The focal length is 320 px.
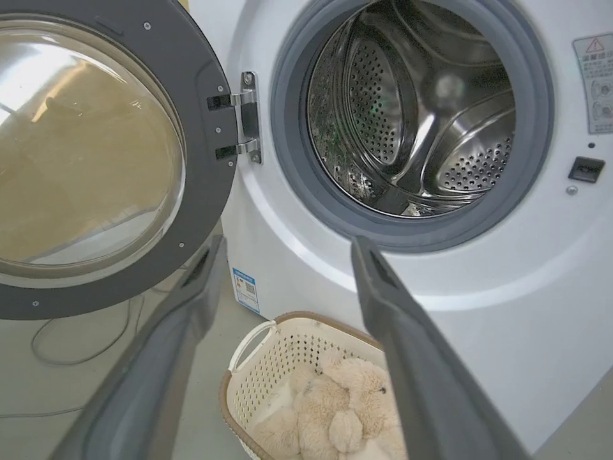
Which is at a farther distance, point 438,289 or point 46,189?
point 438,289

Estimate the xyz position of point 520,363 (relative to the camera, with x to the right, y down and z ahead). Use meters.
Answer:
(0.268, 0.168, 0.404)

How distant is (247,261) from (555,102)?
53.9 cm

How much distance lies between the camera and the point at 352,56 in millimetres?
744

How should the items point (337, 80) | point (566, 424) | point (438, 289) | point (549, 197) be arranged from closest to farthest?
1. point (549, 197)
2. point (438, 289)
3. point (566, 424)
4. point (337, 80)

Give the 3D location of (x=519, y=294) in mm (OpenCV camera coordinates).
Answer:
(242, 74, 368)

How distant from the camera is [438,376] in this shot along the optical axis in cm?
6.6

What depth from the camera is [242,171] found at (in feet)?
1.78

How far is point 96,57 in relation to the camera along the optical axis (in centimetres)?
31.2

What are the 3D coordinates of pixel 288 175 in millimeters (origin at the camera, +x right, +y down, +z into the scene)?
(-30, -88, 504)

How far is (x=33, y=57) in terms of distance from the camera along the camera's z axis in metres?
0.28

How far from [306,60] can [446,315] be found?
39.1 cm

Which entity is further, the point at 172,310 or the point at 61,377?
the point at 61,377

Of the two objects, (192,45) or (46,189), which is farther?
(192,45)

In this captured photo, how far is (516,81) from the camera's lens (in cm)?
29.2

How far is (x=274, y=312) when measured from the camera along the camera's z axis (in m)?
0.68

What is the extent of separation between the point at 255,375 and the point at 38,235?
0.39 meters

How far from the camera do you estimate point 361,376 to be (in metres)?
0.48

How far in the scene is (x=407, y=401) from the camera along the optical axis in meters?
0.07

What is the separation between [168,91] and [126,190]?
0.452ft

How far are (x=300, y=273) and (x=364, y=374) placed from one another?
0.20 metres

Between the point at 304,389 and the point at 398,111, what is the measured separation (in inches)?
24.36

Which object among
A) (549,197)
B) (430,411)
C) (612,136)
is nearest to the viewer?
(430,411)
